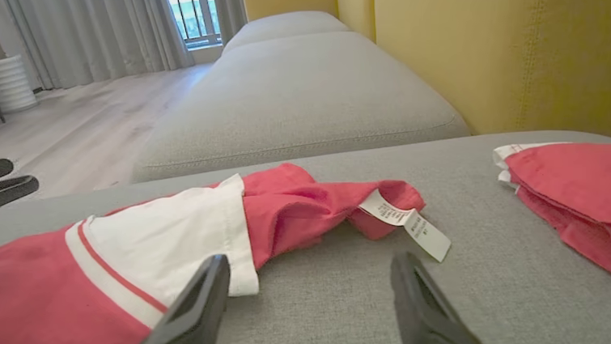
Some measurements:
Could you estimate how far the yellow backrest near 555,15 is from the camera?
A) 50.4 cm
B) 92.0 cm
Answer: A) 50.4 cm
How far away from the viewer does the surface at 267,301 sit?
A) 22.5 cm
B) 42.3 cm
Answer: A) 22.5 cm
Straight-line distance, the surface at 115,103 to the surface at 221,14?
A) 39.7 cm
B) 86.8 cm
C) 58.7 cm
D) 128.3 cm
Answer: D) 128.3 cm
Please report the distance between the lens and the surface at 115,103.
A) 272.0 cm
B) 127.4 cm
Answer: A) 272.0 cm
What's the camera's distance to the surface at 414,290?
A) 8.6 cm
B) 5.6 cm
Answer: A) 8.6 cm
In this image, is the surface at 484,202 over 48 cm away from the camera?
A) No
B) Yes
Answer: A) No
